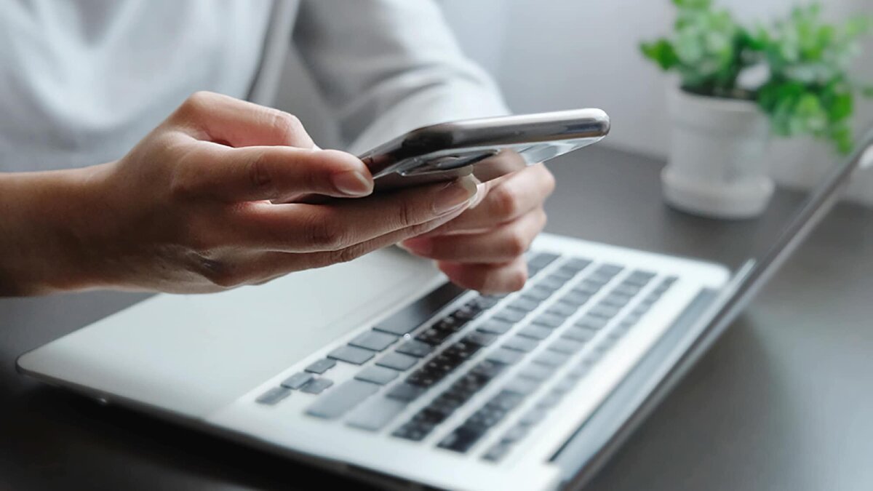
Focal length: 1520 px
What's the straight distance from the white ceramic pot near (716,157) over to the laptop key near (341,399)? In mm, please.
528 mm
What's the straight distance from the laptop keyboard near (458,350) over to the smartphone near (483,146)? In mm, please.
174 mm
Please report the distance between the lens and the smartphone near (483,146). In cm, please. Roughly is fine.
62 cm
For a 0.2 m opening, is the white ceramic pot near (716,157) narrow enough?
yes
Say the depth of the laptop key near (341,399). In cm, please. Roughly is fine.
70 cm
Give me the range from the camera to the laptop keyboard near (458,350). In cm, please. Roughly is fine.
76 cm
